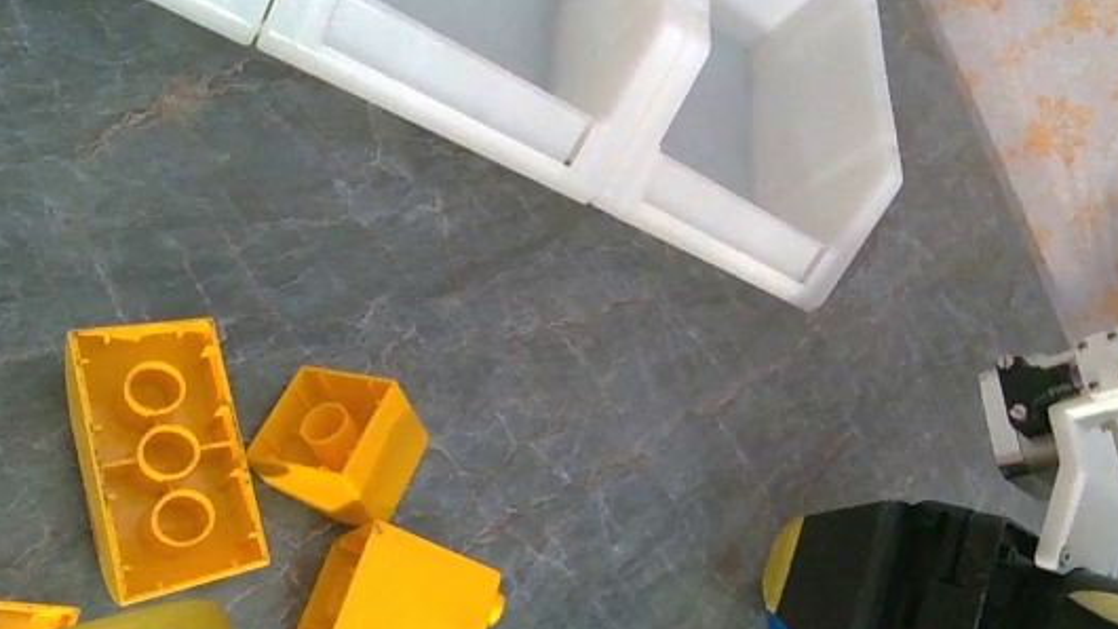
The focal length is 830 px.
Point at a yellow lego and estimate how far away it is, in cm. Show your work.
Pixel: (178, 526)
Endpoints: (129, 327), (190, 585)
Apparent size = sqrt((190 - 129)^2 + (585 - 327)^2) = 265 px
True size ≈ 6.3 cm
Distance from the camera = focal length * true size / apparent size = 830 * 6.3 / 265 = 19.7 cm
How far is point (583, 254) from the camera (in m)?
0.329
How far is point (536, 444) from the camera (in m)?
0.284
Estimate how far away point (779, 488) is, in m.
0.350
